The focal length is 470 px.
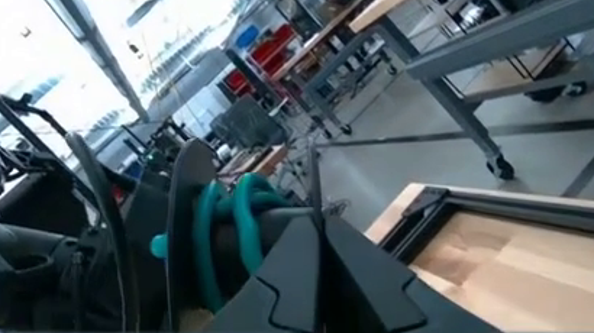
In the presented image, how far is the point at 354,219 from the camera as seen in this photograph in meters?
3.045

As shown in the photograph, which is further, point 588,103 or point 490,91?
point 588,103

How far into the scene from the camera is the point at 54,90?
4463 mm

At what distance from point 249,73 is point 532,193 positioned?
3.856m

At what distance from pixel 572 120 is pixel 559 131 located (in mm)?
73

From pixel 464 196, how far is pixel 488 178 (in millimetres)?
1762

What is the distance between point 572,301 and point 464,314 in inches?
16.24

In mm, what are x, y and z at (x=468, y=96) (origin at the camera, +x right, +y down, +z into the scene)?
(718, -297, 1977)

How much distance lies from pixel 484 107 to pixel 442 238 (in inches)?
99.82

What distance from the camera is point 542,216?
498 millimetres

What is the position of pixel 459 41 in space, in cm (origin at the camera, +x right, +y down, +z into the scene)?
(59.1, -45.7, 170.3)

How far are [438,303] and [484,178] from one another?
7.814ft

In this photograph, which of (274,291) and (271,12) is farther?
(271,12)

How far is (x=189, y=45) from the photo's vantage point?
5.105 meters

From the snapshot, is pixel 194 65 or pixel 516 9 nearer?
pixel 516 9

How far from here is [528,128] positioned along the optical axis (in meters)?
2.360

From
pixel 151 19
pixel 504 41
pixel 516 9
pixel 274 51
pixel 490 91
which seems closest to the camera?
pixel 504 41

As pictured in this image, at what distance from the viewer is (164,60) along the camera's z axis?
5010 mm

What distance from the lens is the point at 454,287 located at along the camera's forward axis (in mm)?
533

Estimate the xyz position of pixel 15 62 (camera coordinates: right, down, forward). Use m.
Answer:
(-2.513, -0.924, 4.005)

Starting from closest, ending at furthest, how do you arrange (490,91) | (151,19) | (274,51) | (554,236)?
(554,236), (490,91), (151,19), (274,51)

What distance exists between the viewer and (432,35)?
2023mm

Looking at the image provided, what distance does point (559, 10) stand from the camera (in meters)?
1.247
